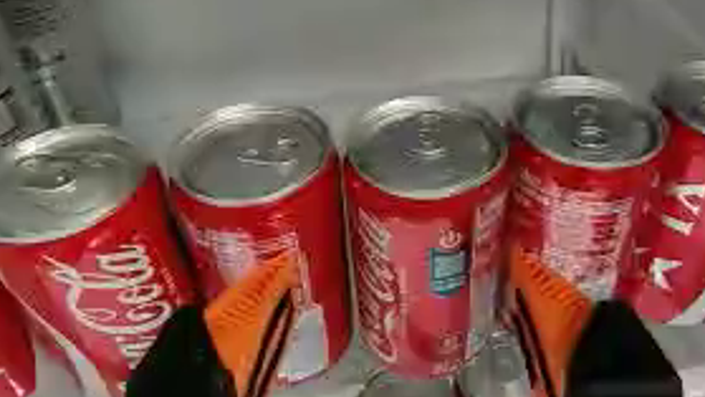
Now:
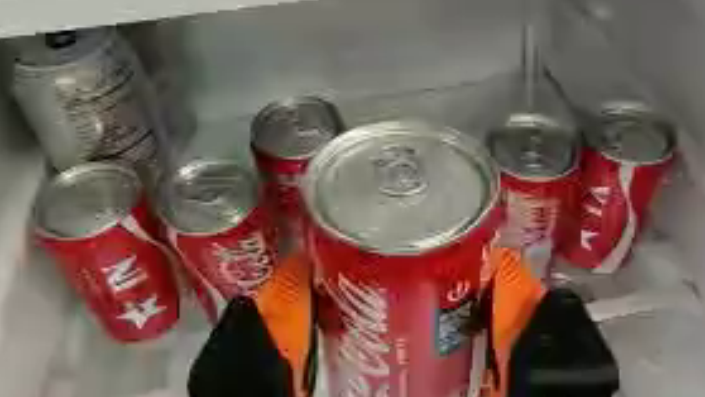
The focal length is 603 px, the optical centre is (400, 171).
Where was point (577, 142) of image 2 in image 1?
[657, 116]
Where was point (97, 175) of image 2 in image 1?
out of view
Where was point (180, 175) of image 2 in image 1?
[18, 151]
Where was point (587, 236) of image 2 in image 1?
[665, 268]
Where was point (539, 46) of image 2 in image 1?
[568, 39]
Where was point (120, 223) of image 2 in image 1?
out of view
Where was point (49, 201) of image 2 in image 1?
out of view
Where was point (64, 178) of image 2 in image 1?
out of view
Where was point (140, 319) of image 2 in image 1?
out of view
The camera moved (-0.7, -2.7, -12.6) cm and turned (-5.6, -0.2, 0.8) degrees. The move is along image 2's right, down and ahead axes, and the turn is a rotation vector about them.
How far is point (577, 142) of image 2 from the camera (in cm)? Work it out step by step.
In image 1: (657, 116)
Lens distortion: small
Corrected for the turn = (657, 116) rotated by (5.6, 0.2, -0.8) degrees = (662, 52)
Parallax in y = 52 - 142 = -90 px
Pixels from centre = 52 - 171 = -119 px
Depth = (focal length * move down - pixels from centre * move ahead) / parallax = (603 * (-2.7) - (-119) * (-12.6)) / (-90) = (-1628.1 - 1499.4) / (-90) = -3127.5 / (-90) = 34.8 cm
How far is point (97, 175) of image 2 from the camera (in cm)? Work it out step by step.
In image 1: out of view, so can't triangulate
Estimated depth ~ 32.4 cm
